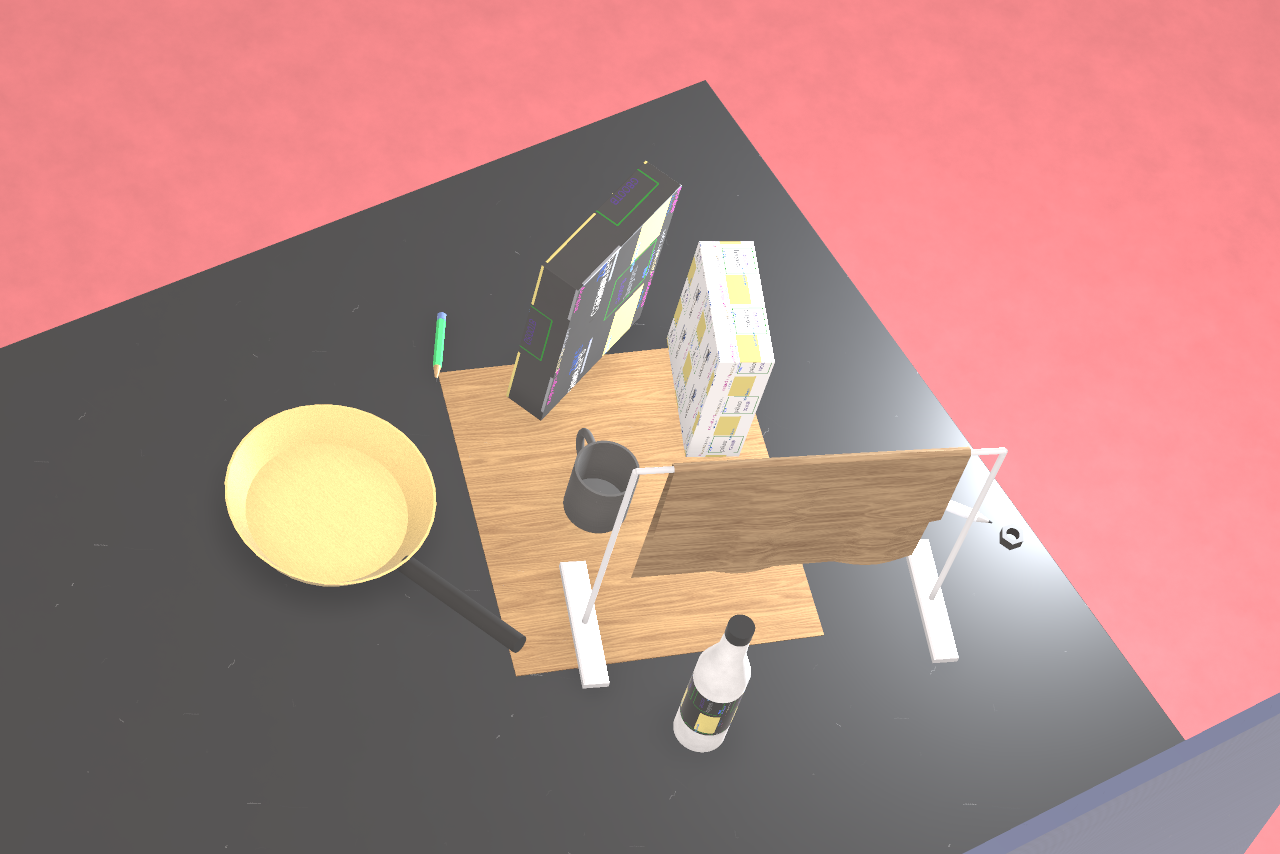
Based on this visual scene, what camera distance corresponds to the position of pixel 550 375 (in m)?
4.096

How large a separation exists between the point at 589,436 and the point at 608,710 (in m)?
0.326

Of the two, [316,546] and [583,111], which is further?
[583,111]

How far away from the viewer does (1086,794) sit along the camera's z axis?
3.565m

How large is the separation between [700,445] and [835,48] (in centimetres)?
170.9

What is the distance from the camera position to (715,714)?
12.784 ft

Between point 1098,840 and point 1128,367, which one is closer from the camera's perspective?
point 1098,840

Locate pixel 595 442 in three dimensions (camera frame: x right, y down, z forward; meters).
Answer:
(-0.051, 0.018, 4.071)

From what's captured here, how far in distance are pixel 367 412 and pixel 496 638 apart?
0.330 metres

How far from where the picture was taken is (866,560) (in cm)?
402.7

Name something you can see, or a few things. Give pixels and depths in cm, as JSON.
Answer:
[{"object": "box", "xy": [720, 349], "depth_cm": 402.5}, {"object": "pan", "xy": [341, 504], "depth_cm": 405.6}]

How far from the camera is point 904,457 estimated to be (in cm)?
382.5

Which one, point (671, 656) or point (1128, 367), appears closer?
point (671, 656)

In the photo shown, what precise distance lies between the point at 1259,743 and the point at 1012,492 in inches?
63.82

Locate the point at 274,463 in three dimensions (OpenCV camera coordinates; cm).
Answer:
(-41.9, 4.2, 406.9)

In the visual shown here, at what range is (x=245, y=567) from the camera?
13.098 ft

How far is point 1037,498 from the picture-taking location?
5319 mm

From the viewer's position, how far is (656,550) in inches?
154.54
